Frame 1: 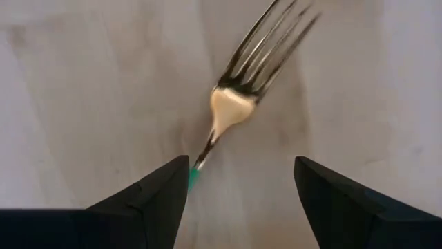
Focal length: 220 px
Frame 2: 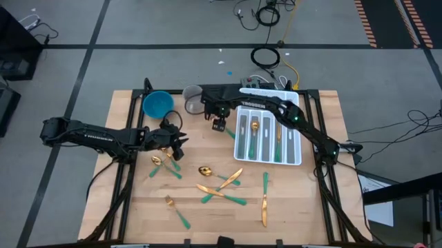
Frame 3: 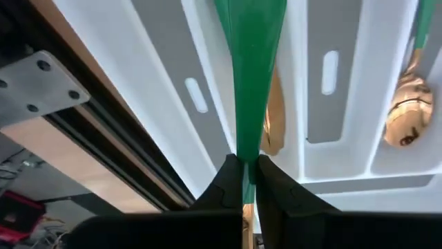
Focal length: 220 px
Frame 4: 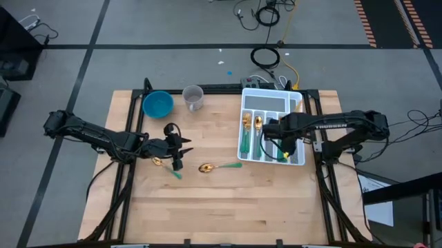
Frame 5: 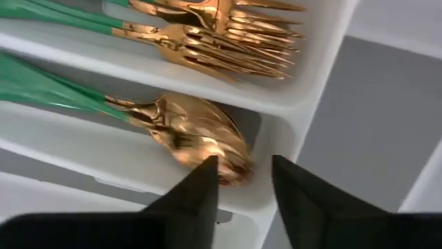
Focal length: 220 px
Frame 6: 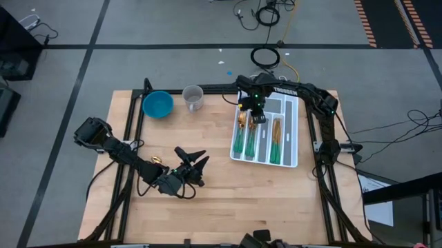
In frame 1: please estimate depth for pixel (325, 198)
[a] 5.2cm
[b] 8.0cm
b
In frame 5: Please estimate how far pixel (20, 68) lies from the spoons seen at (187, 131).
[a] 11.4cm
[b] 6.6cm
a
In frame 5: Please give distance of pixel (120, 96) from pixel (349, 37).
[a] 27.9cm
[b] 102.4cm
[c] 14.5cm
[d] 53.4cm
c
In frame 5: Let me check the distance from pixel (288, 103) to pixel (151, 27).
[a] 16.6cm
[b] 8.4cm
b
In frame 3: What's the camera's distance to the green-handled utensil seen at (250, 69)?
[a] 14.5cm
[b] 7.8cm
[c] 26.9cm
b
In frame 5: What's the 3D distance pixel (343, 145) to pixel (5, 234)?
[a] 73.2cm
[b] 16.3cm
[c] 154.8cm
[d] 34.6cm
b
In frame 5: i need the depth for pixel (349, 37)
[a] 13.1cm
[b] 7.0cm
a
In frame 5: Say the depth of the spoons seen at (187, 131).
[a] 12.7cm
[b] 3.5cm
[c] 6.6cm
a
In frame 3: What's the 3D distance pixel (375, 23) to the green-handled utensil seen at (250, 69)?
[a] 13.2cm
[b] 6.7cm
a
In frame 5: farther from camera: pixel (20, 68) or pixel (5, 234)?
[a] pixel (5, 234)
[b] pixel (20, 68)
b
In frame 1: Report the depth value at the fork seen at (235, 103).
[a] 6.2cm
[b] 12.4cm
b
